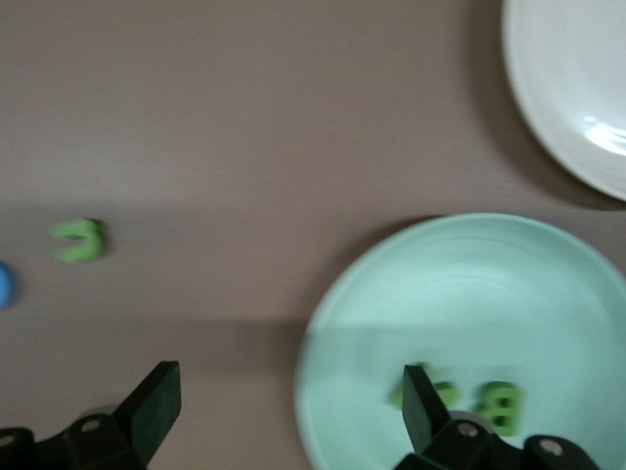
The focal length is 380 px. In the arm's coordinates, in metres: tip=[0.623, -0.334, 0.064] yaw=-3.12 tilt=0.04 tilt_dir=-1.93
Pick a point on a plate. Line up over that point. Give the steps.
Plate: pixel (492, 299)
Going straight down, the gripper lands at: (297, 336)
Error right in the picture ≈ 0.116 m
Error up in the picture ≈ 0.021 m
Picture right, in the arm's axes = (cos(yaw), sin(yaw)) = (cos(-3.12), sin(-3.12)) = (-1.000, -0.022)
Picture up, in the arm's axes = (-sin(yaw), cos(yaw)) = (0.022, -1.000)
Move = error right × picture right + error up × picture up = 0.116 × (-1.000, -0.022) + 0.021 × (0.022, -1.000) = (-0.116, -0.024) m
New position = tip + move = (0.623, -0.334) + (-0.116, -0.024) = (0.507, -0.358) m
Distance to move = √((-0.116)² + (-0.024)²) = 0.118 m
Lined up before the move (within 0.02 m)? 0.118 ≥ 0.02, so no
